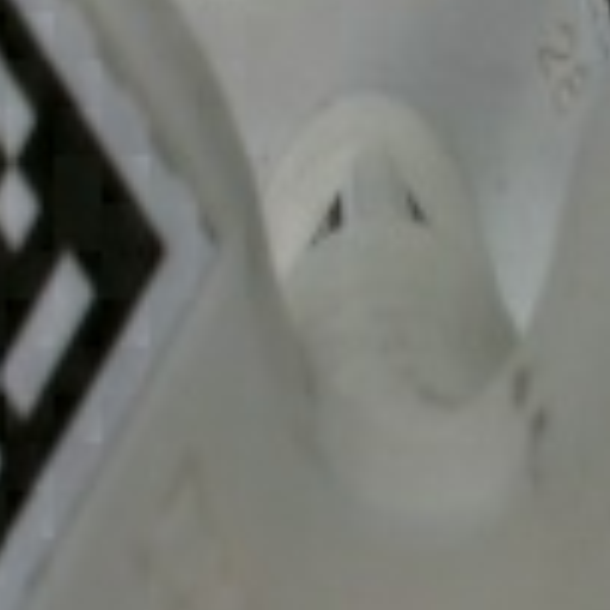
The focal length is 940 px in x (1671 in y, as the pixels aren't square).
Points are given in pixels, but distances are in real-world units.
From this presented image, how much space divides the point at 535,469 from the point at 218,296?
2.4 cm

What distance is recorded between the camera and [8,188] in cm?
6.5

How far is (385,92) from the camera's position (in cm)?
17.1

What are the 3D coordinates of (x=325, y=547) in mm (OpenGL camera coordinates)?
(2, -10, -69)

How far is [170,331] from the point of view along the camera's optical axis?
67mm

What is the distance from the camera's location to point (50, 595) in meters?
0.070

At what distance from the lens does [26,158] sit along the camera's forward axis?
0.065 meters

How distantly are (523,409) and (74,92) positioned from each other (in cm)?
3.4

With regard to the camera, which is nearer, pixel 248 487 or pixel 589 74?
pixel 248 487

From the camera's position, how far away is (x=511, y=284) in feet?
0.578

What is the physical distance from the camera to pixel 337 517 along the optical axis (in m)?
0.069

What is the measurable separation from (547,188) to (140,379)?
4.77 inches

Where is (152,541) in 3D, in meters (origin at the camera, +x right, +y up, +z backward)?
(-0.011, -0.010, -0.069)

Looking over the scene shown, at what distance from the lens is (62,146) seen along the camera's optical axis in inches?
2.55

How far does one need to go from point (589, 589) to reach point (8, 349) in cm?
4.3

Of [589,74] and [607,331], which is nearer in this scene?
[607,331]

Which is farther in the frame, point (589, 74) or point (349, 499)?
point (589, 74)

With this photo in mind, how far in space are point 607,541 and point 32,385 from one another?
4.2 cm

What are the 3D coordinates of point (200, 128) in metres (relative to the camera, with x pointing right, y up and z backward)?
(-0.007, 0.007, -0.066)

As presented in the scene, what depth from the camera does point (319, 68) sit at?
171 mm
